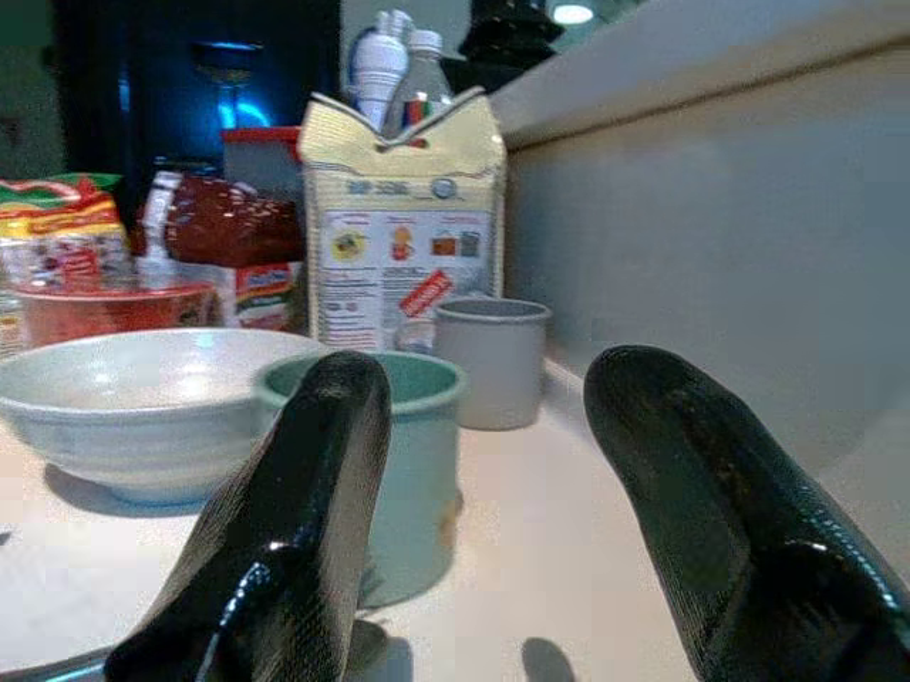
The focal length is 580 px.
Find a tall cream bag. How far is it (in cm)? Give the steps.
Position in the image: (403, 209)
Opposite edges: (307, 224), (500, 217)
Size in the image = sqrt((500 - 307)^2 + (224 - 217)^2) = 193 px
Real size: about 14.9 cm
Distance from the camera = focal length * real size / size in the image = 580 * 14.9 / 193 = 44.8 cm
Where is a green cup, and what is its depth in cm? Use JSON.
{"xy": [418, 505], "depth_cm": 21.8}
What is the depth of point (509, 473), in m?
0.336
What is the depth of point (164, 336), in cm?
37.0
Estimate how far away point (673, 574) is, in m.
0.077
